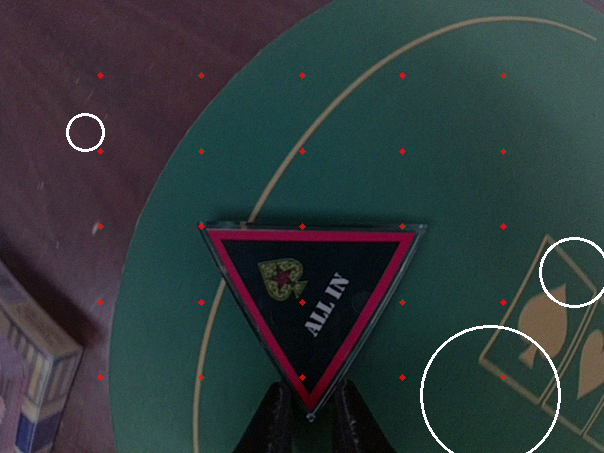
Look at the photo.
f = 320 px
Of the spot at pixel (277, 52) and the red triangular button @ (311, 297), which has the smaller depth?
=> red triangular button @ (311, 297)
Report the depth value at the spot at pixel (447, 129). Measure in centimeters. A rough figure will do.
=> 11
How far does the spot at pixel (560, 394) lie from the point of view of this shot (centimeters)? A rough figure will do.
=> 9
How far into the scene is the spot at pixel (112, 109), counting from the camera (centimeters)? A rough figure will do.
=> 11
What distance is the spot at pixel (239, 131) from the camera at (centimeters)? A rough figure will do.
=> 10
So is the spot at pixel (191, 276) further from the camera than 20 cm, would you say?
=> no
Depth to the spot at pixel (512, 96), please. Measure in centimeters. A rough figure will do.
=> 11
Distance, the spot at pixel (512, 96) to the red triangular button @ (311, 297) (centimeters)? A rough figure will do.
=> 12
